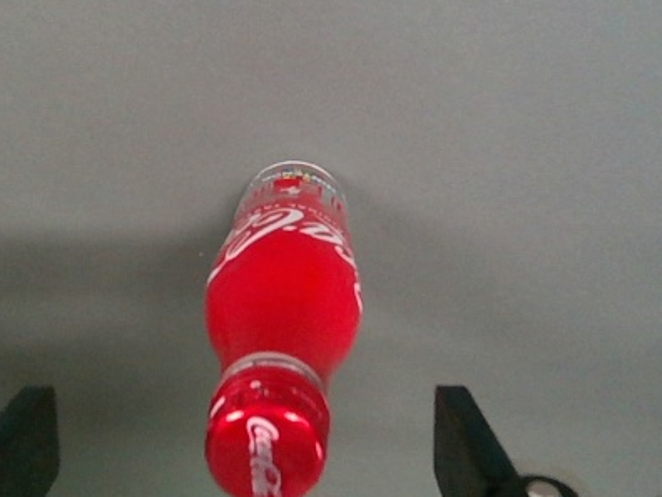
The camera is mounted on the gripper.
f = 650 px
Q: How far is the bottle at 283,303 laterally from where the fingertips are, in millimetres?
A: right by 11 mm
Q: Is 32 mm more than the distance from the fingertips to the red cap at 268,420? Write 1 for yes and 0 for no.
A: 1
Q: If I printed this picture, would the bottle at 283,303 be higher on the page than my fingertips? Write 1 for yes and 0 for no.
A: 1
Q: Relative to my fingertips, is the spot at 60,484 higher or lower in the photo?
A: lower
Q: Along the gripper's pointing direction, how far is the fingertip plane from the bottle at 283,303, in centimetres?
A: 3.0 cm
